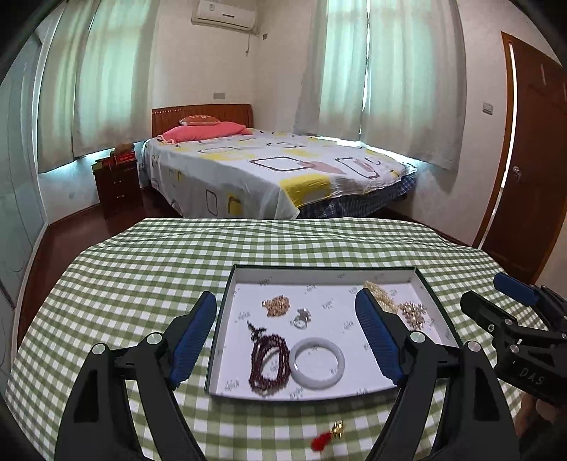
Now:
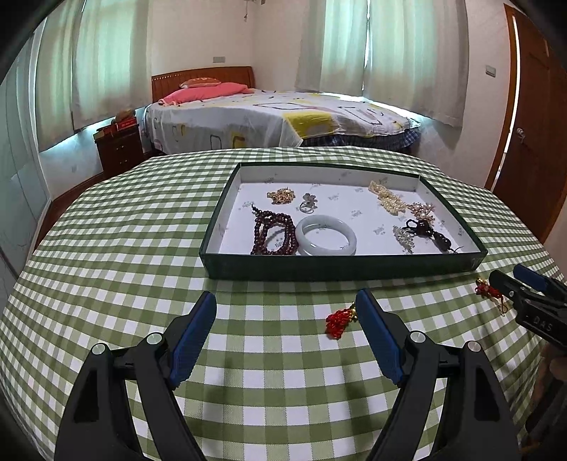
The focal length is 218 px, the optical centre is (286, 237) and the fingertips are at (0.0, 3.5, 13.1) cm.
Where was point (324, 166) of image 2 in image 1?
[320, 269]
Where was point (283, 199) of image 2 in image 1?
[278, 312]
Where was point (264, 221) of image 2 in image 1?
[260, 342]
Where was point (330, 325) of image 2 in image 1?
[314, 445]
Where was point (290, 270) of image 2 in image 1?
[283, 403]
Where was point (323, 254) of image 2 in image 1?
[313, 385]
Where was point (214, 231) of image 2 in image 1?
[215, 357]
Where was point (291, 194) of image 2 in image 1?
[285, 304]
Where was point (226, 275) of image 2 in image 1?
[228, 401]
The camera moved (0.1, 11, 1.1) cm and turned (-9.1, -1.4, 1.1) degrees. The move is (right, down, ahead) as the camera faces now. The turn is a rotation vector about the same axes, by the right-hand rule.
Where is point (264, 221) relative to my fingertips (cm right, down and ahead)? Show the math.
In image 1: (260, 342)
Lens distortion: too large to triangulate
Estimated depth ≈ 25.7 cm
Right of the camera = (x - centre x) · depth / focal length = (264 - 286) · 25.7 / 218 = -2.6 cm
Down from the camera = (y - centre y) · depth / focal length = (221 - 237) · 25.7 / 218 = -1.9 cm
Offset = (right, down, depth) - fingertips = (-2.6, -1.9, 25.7) - (0.0, 3.5, 13.1) = (-2.6, -5.4, 12.6) cm
Between the fingers? no
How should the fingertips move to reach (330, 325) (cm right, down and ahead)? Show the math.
In image 1: (314, 445)
Lens distortion: too large to triangulate
Estimated depth ≈ 15.4 cm
Right of the camera ≈ 3.3 cm
Down from the camera ≈ 6.7 cm
Offset = (right, down, depth) - fingertips = (3.3, 6.7, 15.4) - (0.0, 3.5, 13.1) = (3.3, 3.2, 2.3) cm
Between the fingers? no
